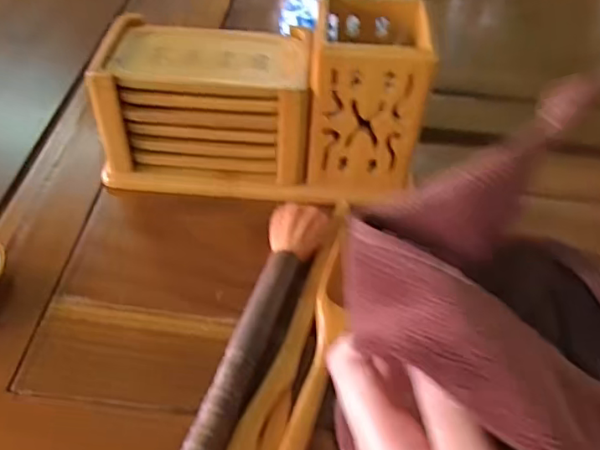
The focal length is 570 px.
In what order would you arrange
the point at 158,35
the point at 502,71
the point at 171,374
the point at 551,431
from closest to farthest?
the point at 551,431, the point at 171,374, the point at 158,35, the point at 502,71

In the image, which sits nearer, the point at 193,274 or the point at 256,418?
the point at 256,418

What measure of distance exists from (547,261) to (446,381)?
0.06 metres

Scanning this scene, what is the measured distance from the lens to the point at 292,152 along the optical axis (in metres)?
0.34

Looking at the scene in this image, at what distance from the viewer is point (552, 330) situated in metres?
0.20

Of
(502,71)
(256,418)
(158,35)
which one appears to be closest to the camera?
(256,418)

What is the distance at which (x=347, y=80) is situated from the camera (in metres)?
0.30

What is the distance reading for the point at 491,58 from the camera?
2.117 feet

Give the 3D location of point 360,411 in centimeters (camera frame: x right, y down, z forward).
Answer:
(2.1, 6.4, 19.6)

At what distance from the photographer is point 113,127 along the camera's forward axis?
1.088 feet

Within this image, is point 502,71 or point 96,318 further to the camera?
point 502,71

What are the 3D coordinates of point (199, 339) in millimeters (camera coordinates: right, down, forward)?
(-52, 59, 291)

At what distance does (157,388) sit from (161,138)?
0.15 m

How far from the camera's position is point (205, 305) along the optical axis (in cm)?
30.5

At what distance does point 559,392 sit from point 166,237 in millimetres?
228

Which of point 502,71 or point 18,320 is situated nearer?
point 18,320

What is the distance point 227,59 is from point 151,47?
0.05 meters

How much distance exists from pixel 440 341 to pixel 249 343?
12.4 centimetres

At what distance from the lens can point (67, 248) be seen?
0.33 meters

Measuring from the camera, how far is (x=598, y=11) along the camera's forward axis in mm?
624

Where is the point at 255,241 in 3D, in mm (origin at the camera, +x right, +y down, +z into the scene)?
(-26, 10, 333)

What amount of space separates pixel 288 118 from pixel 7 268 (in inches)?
6.94

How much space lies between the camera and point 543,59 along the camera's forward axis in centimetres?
63.4
